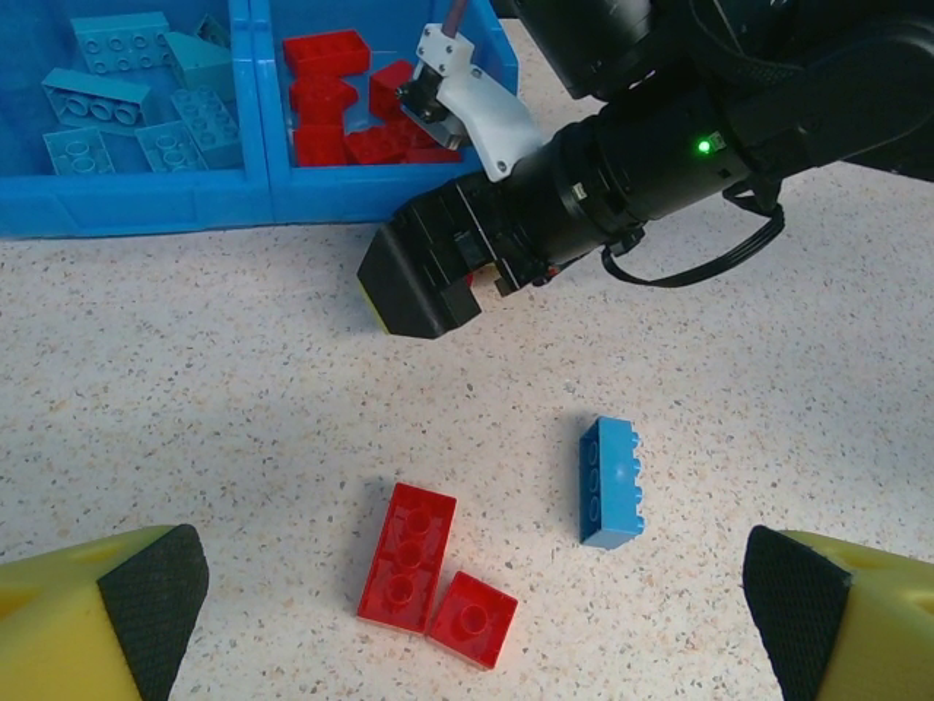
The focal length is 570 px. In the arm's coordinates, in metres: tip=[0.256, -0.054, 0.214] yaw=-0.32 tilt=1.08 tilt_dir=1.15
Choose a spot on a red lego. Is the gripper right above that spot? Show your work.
Red lego: at (475, 614)
Spot straight below the gripper: (392, 667)
Offset right in the picture ≈ 0.034 m
Offset up in the picture ≈ 0.021 m
Picture right, in the arm's axes = (cos(yaw), sin(yaw)) = (cos(-0.32), sin(-0.32)) = (0.949, -0.315)
Picture up, in the arm's axes = (-sin(yaw), cos(yaw)) = (0.315, 0.949)
Move = offset right × picture right + offset up × picture up = 0.034 × (0.949, -0.315) + 0.021 × (0.315, 0.949) = (0.039, 0.009) m
New position = tip + move = (0.256, -0.054) + (0.039, 0.009) = (0.295, -0.045) m
Distance to move = √(0.039² + 0.009²) = 0.040 m
Lined up (within 0.02 m)? 0.040 ≥ 0.02, so no
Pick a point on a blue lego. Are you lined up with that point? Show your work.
Blue lego: at (610, 497)
Spot straight below the gripper: (392, 667)
Offset right in the picture ≈ 0.103 m
Offset up in the picture ≈ 0.077 m
Picture right, in the arm's axes = (cos(yaw), sin(yaw)) = (cos(-0.32), sin(-0.32)) = (0.949, -0.315)
Picture up, in the arm's axes = (-sin(yaw), cos(yaw)) = (0.315, 0.949)
Move = offset right × picture right + offset up × picture up = 0.103 × (0.949, -0.315) + 0.077 × (0.315, 0.949) = (0.122, 0.041) m
New position = tip + move = (0.256, -0.054) + (0.122, 0.041) = (0.378, -0.013) m
Distance to move = √(0.122² + 0.041²) = 0.129 m
Lined up (within 0.02 m)? 0.129 ≥ 0.02, so no
